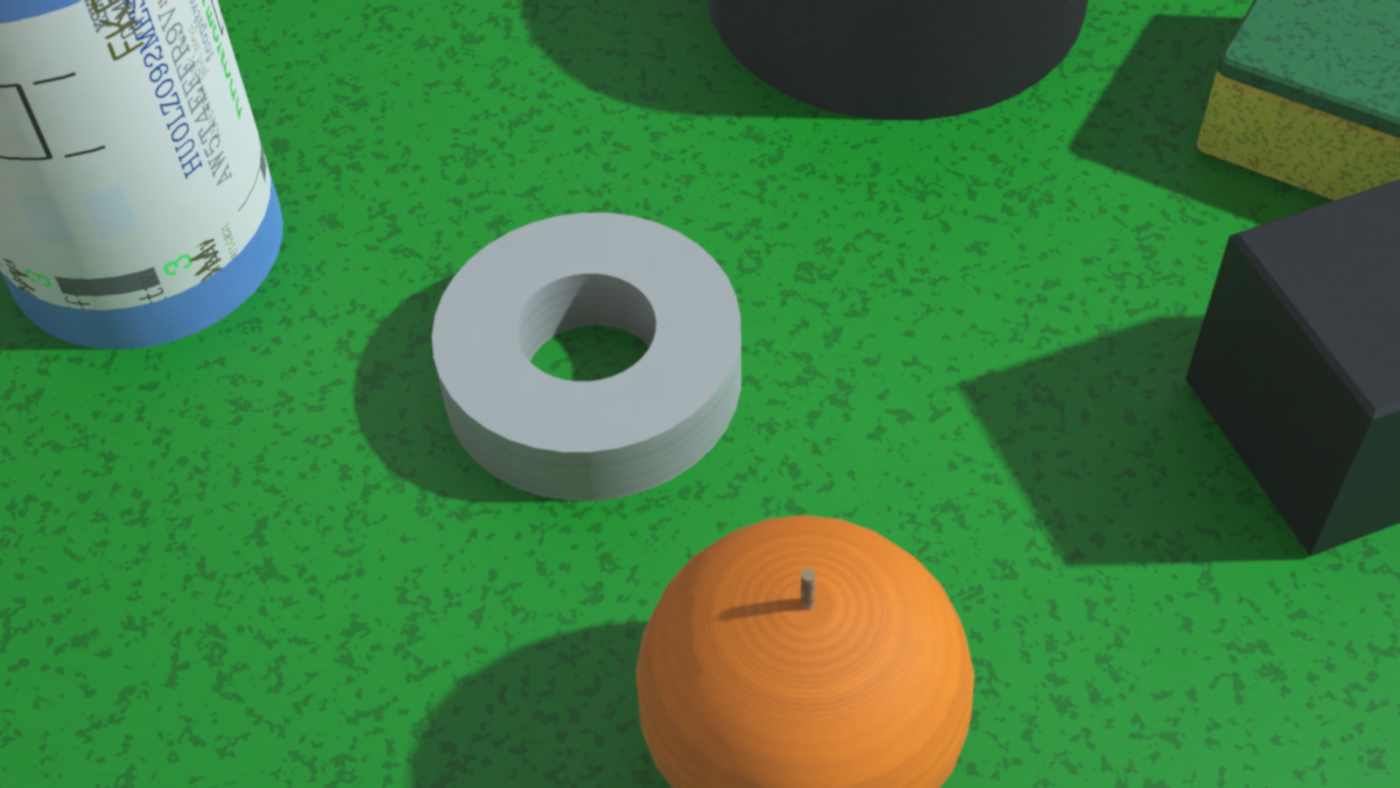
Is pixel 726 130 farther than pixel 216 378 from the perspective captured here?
Yes

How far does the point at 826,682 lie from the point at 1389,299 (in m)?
0.147

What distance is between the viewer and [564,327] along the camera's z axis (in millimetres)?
436

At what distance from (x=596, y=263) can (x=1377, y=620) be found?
190mm

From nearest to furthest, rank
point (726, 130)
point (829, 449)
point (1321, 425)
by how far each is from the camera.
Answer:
point (1321, 425), point (829, 449), point (726, 130)

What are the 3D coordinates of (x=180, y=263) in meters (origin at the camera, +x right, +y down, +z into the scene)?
(-0.121, -0.030, 0.421)

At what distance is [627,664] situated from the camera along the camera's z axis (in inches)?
15.02

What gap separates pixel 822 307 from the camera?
0.439m

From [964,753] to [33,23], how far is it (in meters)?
0.236

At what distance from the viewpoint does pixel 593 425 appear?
1.298 ft

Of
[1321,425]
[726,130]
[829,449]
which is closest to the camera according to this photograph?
[1321,425]

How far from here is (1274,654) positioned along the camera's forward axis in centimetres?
37.9

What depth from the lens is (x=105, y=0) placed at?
14.27 inches

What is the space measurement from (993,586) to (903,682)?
78mm

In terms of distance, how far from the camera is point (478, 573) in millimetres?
396

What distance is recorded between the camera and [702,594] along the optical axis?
0.329 m

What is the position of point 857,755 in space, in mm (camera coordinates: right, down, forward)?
(27, 63, 315)

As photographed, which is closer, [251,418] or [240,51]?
[251,418]

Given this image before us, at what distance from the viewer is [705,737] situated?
32.0 centimetres

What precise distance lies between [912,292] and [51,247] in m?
0.201

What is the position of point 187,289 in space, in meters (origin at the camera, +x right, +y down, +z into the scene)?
(-0.121, -0.025, 0.428)

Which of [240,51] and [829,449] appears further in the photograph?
[240,51]
